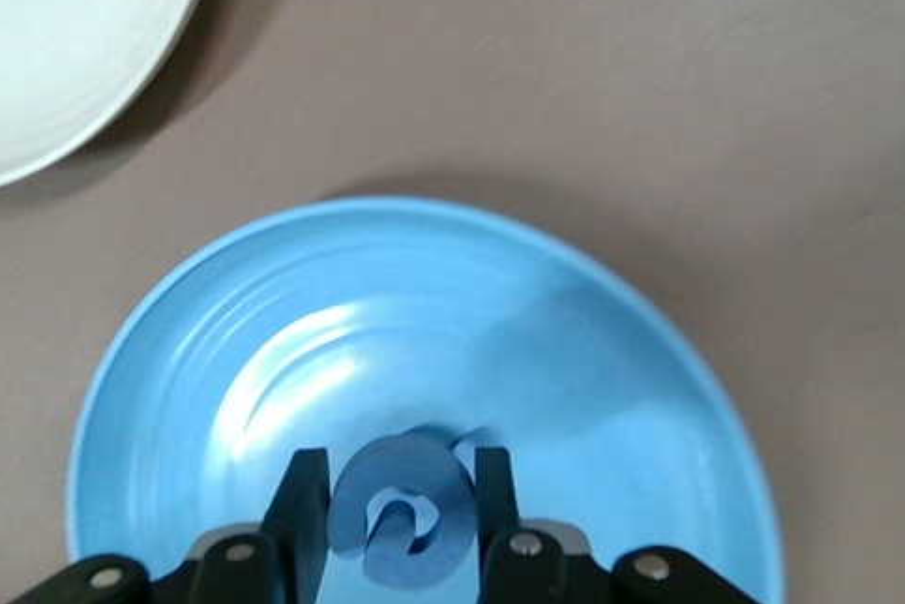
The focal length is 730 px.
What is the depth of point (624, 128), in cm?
19.2
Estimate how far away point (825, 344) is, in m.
0.187
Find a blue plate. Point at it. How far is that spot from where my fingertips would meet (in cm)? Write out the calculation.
Where the fingertips would meet: at (400, 482), depth ≈ 16.4 cm
Blue plate: at (341, 323), depth ≈ 20.8 cm
Ahead = object depth - fingertip depth = 20.8 - 16.4 = 4.4 cm
Right of the fingertips ≈ -2.0 cm
Down from the fingertips ≈ -3.0 cm
Distance = √(ahead² + right² + down²) = √(4.4² + (-2.0)² + (-3.0)²) = 5.7 cm
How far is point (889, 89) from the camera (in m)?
0.179
